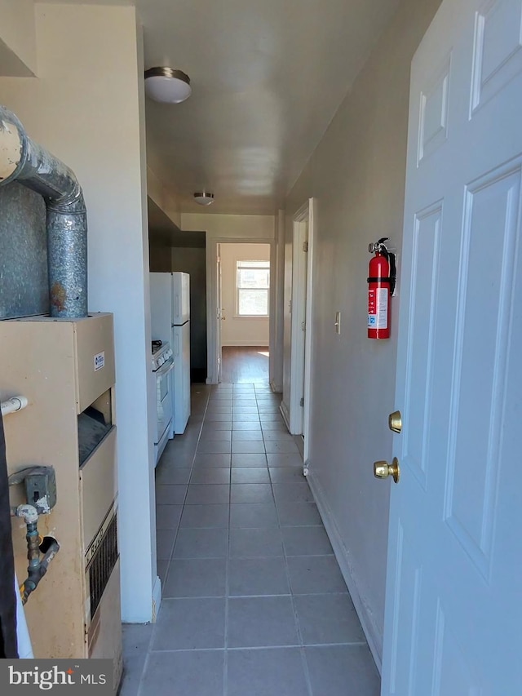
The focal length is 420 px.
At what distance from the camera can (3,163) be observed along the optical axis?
3.14ft

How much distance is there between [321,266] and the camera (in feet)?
9.51

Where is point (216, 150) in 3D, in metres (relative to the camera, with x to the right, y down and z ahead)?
(-0.33, -1.47, 3.15)

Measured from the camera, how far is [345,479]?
2209 mm

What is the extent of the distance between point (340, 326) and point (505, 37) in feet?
5.63

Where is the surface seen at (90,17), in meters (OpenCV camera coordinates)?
(-0.60, -1.17, 1.50)

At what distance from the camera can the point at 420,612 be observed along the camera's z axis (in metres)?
0.96

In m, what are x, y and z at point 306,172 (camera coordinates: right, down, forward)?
(0.37, -1.44, 3.48)

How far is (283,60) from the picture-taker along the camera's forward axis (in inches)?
73.6

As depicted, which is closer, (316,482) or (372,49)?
(372,49)

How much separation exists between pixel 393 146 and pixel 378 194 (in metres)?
0.20

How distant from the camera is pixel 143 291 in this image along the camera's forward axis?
165 centimetres

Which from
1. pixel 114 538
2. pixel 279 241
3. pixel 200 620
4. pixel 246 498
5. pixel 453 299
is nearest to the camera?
pixel 453 299

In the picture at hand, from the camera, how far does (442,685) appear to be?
2.74 ft

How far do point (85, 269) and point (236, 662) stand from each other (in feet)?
5.12

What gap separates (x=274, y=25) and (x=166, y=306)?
2.59m

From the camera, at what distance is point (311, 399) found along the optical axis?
324 centimetres

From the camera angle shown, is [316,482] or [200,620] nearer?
[200,620]

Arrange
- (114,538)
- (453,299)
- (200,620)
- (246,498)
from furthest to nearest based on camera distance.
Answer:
(246,498), (200,620), (114,538), (453,299)

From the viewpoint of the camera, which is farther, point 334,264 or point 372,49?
point 334,264

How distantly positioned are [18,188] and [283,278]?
12.8 feet

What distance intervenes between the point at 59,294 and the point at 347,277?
1382 mm

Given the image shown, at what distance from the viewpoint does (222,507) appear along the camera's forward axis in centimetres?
280
